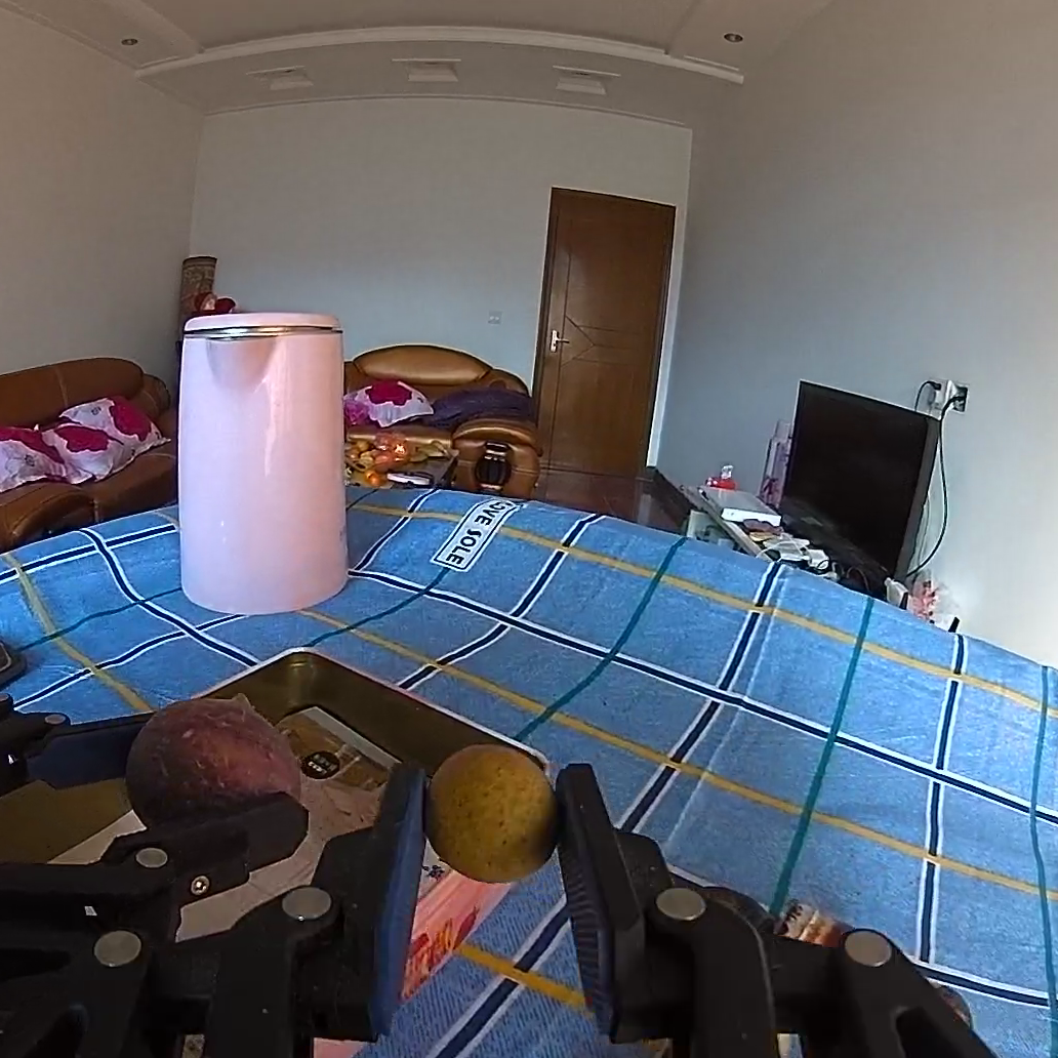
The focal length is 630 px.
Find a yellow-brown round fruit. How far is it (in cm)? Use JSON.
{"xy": [491, 809], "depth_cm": 10.7}
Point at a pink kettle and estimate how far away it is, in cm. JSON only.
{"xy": [258, 430], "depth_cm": 39.5}
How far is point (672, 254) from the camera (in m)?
3.75
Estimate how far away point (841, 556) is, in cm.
163.7
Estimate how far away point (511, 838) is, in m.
0.11
